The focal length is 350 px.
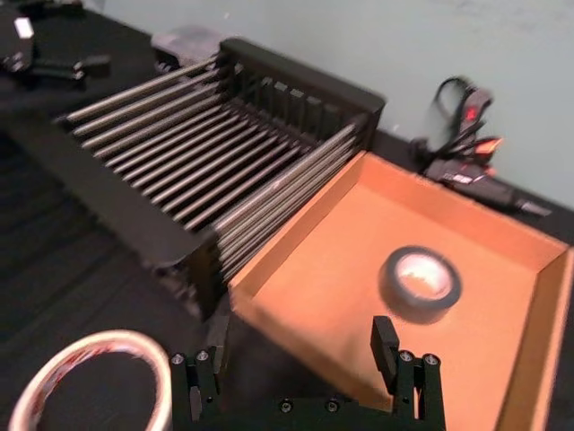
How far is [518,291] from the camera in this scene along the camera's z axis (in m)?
0.302

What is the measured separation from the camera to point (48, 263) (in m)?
0.297

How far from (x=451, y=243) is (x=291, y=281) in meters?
0.159

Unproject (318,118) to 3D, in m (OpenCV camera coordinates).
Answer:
(0.032, -0.109, 0.378)

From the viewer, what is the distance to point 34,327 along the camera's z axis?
0.259 metres

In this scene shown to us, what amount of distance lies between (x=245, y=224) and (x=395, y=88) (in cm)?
28.0

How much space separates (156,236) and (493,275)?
28.3cm

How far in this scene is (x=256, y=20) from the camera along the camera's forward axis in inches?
19.29

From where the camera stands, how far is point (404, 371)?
0.151m

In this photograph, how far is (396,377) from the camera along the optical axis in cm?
15.1

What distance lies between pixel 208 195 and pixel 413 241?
0.657 feet

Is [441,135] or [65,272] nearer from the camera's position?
[65,272]

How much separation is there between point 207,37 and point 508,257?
48.9cm

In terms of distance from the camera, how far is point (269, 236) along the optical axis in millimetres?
294

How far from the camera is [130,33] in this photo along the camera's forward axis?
0.648 metres

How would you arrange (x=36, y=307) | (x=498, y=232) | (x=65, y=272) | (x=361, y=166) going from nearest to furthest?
(x=36, y=307)
(x=65, y=272)
(x=498, y=232)
(x=361, y=166)

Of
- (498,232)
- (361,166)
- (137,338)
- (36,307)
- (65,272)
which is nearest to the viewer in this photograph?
(137,338)

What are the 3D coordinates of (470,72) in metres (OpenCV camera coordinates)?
(0.186, -0.152, 0.359)

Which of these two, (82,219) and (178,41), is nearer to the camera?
(82,219)

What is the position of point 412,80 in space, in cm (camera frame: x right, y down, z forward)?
(14.0, -16.0, 40.1)

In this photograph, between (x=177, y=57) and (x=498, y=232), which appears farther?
(x=177, y=57)

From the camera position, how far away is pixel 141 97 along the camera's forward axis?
366mm

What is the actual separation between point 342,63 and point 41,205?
375 mm
